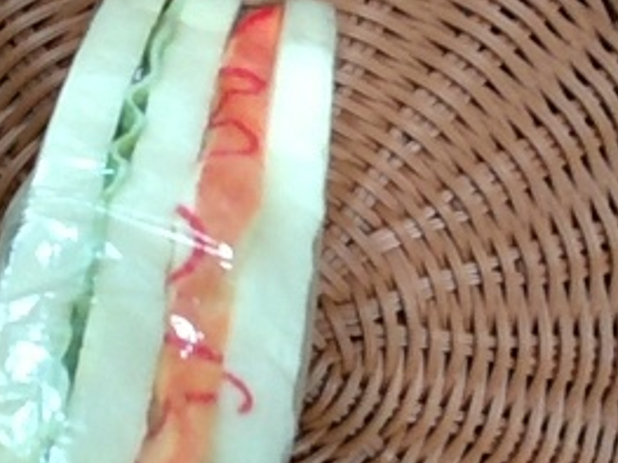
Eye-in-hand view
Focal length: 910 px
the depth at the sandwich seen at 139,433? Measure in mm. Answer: 127 millimeters.
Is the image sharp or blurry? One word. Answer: Blurry
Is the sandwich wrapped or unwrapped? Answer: wrapped in clear plastic
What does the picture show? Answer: A white-bread sandwich in clear plastic with red writing lies on a brown woven wicker surface.
